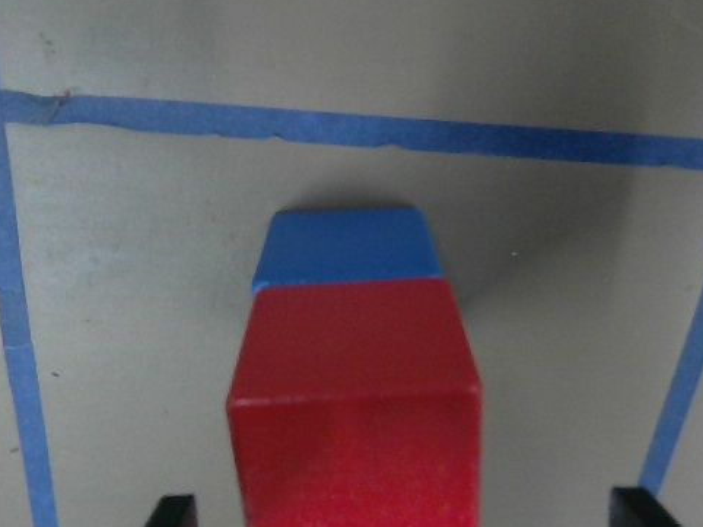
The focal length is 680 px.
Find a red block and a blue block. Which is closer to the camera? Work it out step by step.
Red block: pixel (353, 403), depth ≈ 12.6 cm
Blue block: pixel (327, 245), depth ≈ 19.2 cm
Depths: 12.6 < 19.2
Closer to the camera: red block
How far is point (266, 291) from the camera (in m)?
0.17
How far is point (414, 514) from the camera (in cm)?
13.6
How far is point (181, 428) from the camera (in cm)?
25.4
